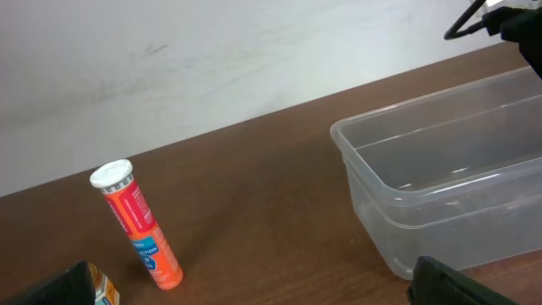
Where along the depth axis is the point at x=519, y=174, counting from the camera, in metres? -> 0.216
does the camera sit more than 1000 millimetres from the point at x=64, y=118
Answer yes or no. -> No
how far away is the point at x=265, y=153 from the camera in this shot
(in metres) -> 0.505
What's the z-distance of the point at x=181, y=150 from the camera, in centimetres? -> 58.6
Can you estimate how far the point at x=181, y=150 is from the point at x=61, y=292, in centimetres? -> 52.2
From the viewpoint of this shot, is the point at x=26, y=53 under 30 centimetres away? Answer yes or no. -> No
